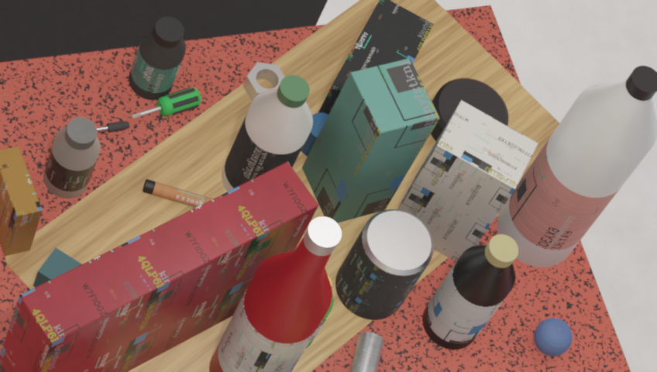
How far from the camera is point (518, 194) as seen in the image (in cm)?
227.2

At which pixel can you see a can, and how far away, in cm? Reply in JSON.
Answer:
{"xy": [383, 264], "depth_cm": 214.2}

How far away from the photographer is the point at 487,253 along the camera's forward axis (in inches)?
83.30

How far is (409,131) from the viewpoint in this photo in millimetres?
2141

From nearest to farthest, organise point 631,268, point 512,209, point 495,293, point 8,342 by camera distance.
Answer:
point 8,342 → point 495,293 → point 512,209 → point 631,268

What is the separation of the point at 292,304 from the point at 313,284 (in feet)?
0.094

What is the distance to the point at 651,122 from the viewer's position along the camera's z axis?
6.960 feet

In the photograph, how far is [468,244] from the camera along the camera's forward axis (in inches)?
89.00

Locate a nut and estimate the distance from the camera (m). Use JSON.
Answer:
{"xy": [264, 74], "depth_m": 2.335}

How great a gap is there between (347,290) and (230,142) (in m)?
0.212

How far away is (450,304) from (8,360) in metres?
0.450

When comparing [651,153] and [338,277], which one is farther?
[651,153]

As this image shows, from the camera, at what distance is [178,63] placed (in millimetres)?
2248

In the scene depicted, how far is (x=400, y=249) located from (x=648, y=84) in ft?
0.959

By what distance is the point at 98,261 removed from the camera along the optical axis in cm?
196.3

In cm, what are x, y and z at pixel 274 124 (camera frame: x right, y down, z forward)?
(-5.3, -6.1, 214.7)

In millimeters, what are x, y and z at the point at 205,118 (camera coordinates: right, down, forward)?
(-129, -71, 2300)

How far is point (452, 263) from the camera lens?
90.31 inches
